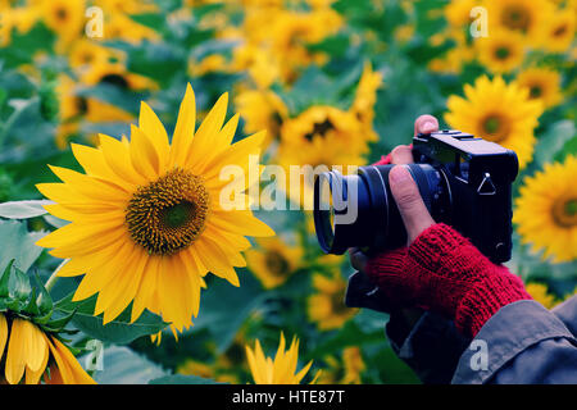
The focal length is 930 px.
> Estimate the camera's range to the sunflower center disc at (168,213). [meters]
0.673 meters
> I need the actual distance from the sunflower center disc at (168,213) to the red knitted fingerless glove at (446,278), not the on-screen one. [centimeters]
21.5 centimeters
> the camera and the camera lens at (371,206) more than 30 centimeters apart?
yes
